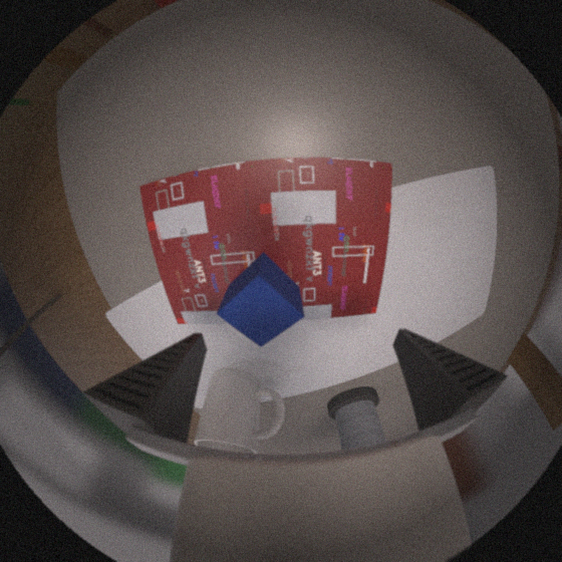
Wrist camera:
The cube at (262, 301) sits 13.0 cm from the camera.
Looking at the spot at (253, 352) and the mug at (235, 412), what sits nearer the lens is the mug at (235, 412).
From where the picture was taken, the book at (278, 220) is about 14.8 cm away.
Of the spot at (126, 231) and the spot at (337, 448), the one in front from the camera's view is the spot at (126, 231).
From the camera's viewpoint, the closer of the spot at (259, 302) and the spot at (366, 258) is the spot at (259, 302).
The depth of the spot at (234, 359) is 23.3 cm.
distance from the mug at (235, 412) to the spot at (126, 231) is roughly 22.2 cm
